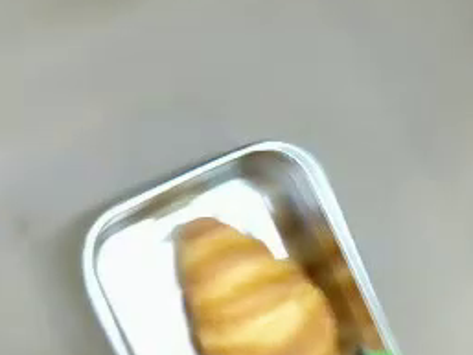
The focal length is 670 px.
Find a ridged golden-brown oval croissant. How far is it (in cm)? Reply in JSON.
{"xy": [264, 322], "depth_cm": 32.7}
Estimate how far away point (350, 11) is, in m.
0.414
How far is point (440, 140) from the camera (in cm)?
42.0
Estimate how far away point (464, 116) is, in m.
0.428
